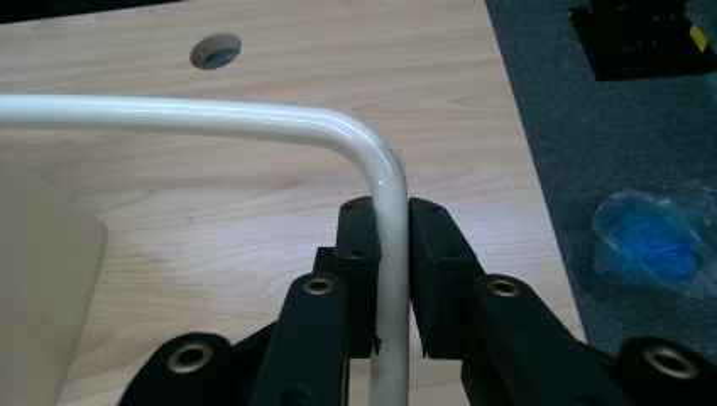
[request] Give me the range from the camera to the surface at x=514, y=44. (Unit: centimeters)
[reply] 119.9 cm
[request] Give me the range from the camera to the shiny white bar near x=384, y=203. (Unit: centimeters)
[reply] 9.9 cm
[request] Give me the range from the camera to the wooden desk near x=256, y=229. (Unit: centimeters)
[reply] 24.9 cm
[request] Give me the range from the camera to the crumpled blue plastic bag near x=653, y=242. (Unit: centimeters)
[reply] 69.0 cm
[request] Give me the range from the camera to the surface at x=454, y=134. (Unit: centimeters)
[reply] 26.8 cm
